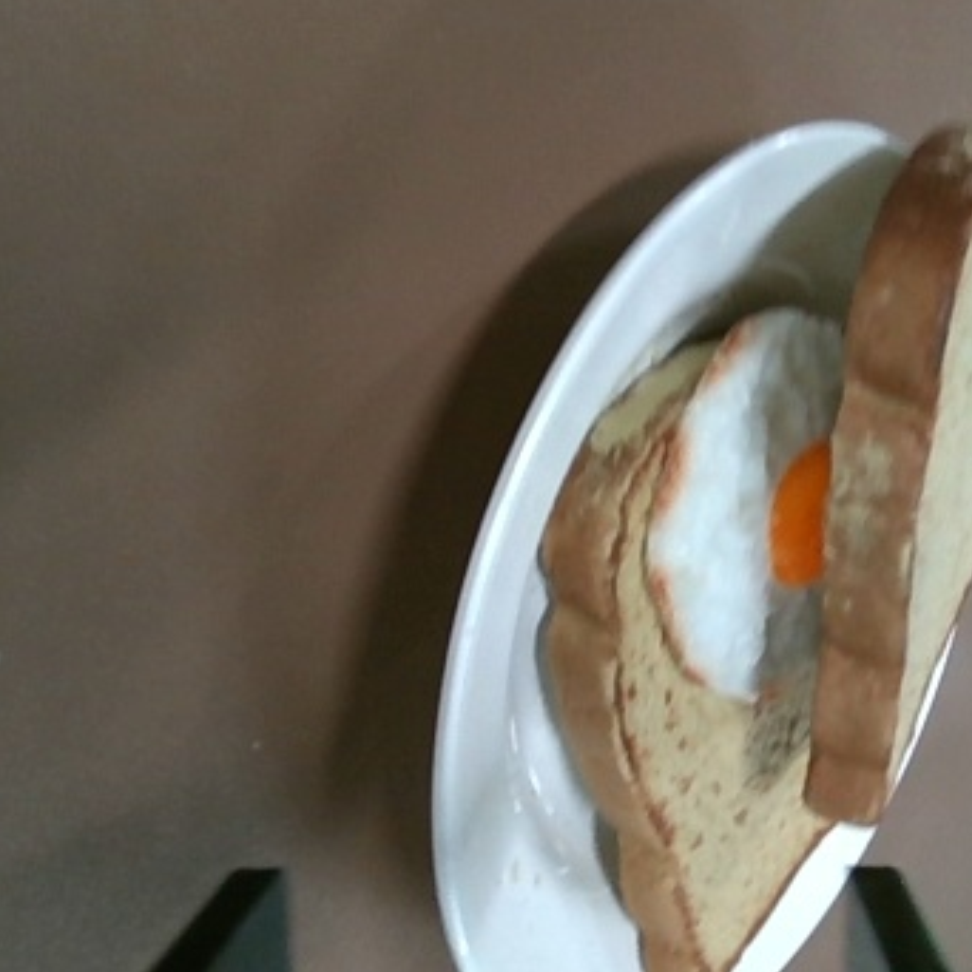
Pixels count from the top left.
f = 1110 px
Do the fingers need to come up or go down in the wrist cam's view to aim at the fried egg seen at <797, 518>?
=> Up.
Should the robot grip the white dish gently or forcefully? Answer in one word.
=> Gently
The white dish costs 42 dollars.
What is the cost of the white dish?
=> The white dish costs 42 dollars.
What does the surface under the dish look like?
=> A plain brown surface
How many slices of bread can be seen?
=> There are two slices of bread.
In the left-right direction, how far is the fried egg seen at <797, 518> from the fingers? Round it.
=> Right: 0.05m.
